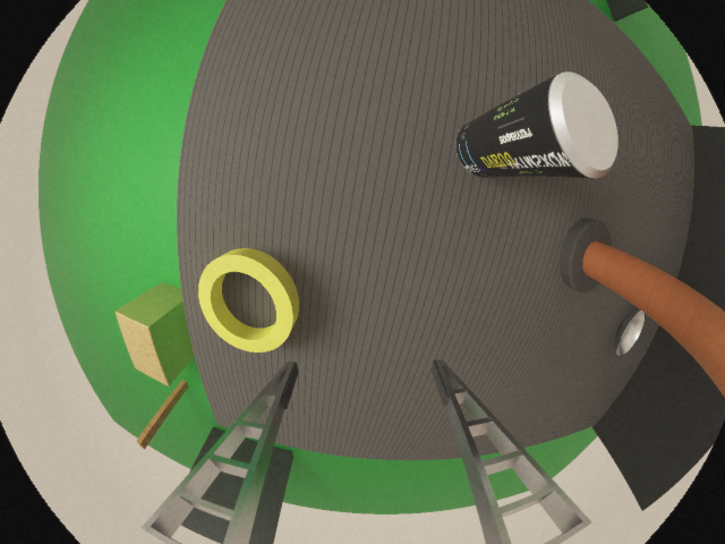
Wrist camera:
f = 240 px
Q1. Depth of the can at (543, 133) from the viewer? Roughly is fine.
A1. about 7 cm

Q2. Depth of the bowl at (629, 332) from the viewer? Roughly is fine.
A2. about 25 cm

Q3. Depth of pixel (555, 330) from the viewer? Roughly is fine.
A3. about 25 cm

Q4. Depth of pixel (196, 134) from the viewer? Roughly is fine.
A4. about 18 cm

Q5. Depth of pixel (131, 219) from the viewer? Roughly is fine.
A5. about 109 cm

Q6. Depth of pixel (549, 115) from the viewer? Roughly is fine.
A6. about 7 cm

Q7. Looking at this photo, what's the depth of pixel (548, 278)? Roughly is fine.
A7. about 22 cm

